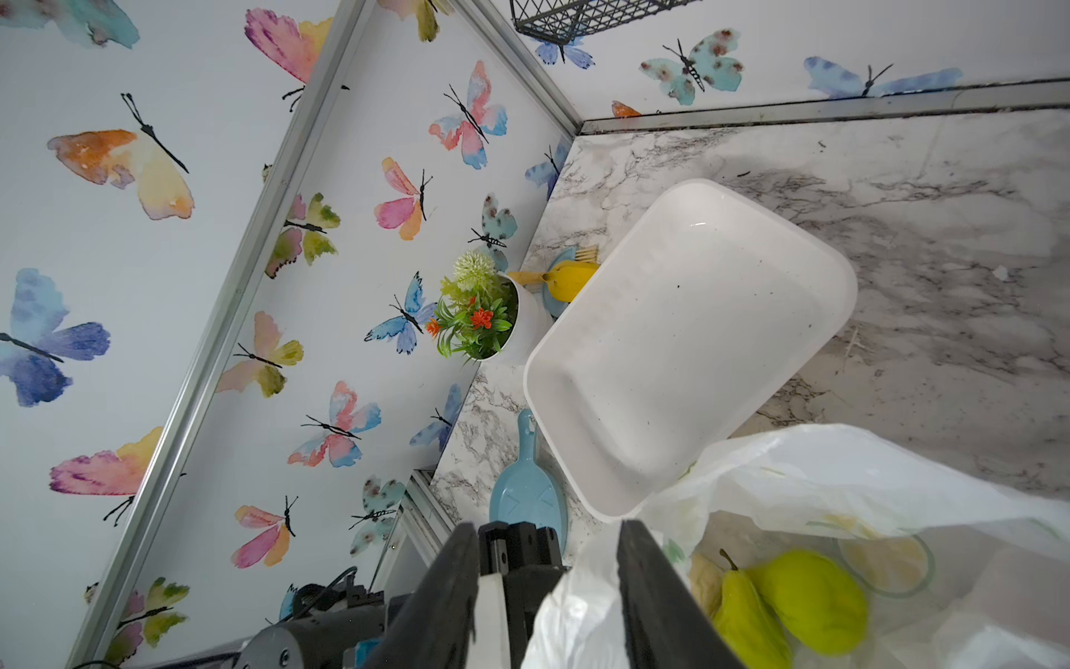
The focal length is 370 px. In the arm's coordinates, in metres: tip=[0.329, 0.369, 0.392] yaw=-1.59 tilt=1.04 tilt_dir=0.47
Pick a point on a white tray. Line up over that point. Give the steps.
White tray: pixel (719, 296)
Spot straight below the gripper: (781, 518)
Gap right in the picture ≈ -0.015 m
Gap up in the picture ≈ 0.233 m
Picture right, in the arm's axes = (cos(yaw), sin(yaw)) = (cos(-1.59), sin(-1.59)) = (-0.019, -1.000)
Picture up, in the arm's axes = (-sin(yaw), cos(yaw)) = (1.000, -0.019)
Move = gap right × picture right + gap up × picture up = -0.015 × (-0.019, -1.000) + 0.233 × (1.000, -0.019) = (0.233, 0.011) m
Goal = tip + move = (0.329, 0.369) + (0.233, 0.011) = (0.562, 0.380) m
Distance to move = √(0.233² + 0.011²) = 0.233 m
Lined up before the move (within 0.02 m)? 0.233 ≥ 0.02, so no
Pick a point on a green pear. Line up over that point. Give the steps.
Green pear: pixel (808, 588)
Spot straight below the gripper: (781, 518)
Gap right in the picture ≈ 0.017 m
Gap up in the picture ≈ -0.047 m
Picture right, in the arm's axes = (cos(yaw), sin(yaw)) = (cos(-1.59), sin(-1.59)) = (-0.019, -1.000)
Picture up, in the arm's axes = (-sin(yaw), cos(yaw)) = (1.000, -0.019)
Move = gap right × picture right + gap up × picture up = 0.017 × (-0.019, -1.000) + (-0.047) × (1.000, -0.019) = (-0.047, -0.016) m
Goal = tip + move = (0.329, 0.369) + (-0.047, -0.016) = (0.282, 0.353) m
Distance to move = √((-0.047)² + (-0.016)²) = 0.050 m
Lined up before the move (within 0.02 m)? 0.050 ≥ 0.02, so no
